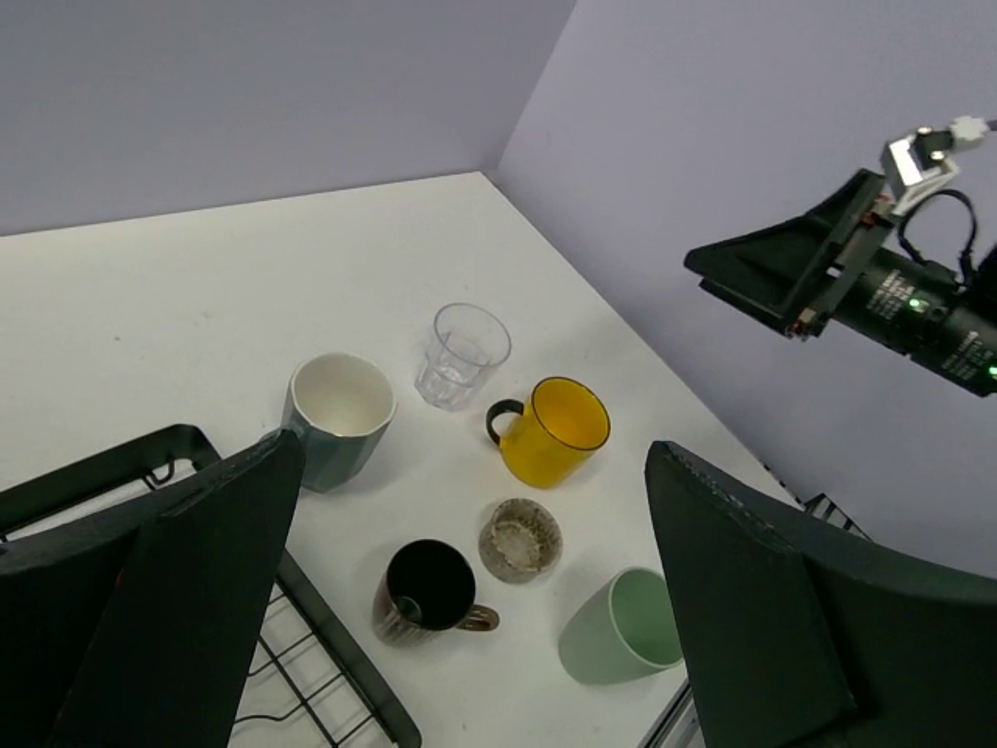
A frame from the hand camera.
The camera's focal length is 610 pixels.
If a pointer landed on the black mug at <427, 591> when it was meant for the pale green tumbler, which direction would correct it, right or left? right
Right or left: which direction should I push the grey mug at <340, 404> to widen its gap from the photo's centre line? left
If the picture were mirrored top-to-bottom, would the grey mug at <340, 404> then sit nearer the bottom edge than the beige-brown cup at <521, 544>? yes
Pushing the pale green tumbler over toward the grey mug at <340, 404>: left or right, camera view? left
